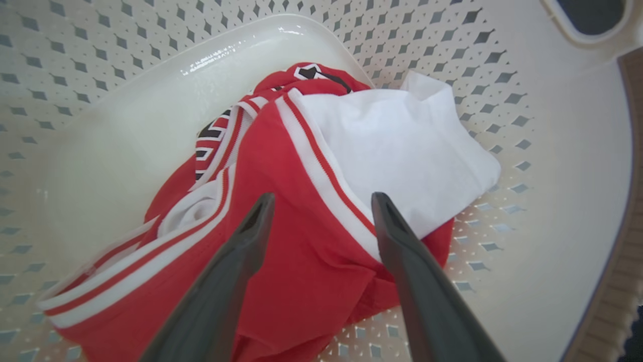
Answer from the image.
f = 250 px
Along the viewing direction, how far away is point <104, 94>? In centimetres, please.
~15 centimetres
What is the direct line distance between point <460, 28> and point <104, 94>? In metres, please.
~0.23 metres
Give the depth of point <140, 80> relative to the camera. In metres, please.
~0.16 metres
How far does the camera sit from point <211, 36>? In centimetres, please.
~17 centimetres
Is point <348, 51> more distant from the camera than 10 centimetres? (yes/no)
Yes
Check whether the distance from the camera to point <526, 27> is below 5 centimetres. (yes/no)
No
